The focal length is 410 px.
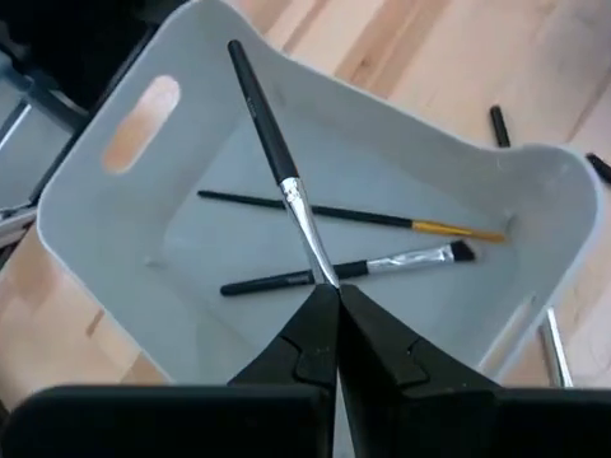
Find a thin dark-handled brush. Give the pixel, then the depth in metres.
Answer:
(270, 132), 0.130 metres

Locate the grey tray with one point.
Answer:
(96,191)

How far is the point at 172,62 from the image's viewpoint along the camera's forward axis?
0.20 metres

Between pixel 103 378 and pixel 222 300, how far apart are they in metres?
0.09

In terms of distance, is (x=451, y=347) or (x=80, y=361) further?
(x=80, y=361)

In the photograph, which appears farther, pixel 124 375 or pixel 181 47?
pixel 124 375

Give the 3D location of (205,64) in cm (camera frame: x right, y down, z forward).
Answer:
(-5.2, -8.5, 21.2)

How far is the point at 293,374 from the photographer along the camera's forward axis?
0.06 meters

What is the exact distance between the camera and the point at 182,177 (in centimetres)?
24.5

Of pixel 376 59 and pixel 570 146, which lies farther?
pixel 376 59

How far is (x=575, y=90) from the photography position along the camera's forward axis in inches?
8.19

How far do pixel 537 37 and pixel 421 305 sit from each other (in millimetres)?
156

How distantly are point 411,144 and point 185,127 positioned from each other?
0.400 ft

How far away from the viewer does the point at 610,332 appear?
17.7cm

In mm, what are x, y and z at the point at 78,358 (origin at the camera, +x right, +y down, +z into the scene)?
(-144, 82, 257)

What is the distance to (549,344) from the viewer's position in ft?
0.60

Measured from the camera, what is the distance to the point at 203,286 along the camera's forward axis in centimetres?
23.7

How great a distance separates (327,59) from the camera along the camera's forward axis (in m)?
0.26

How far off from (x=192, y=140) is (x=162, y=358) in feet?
0.43
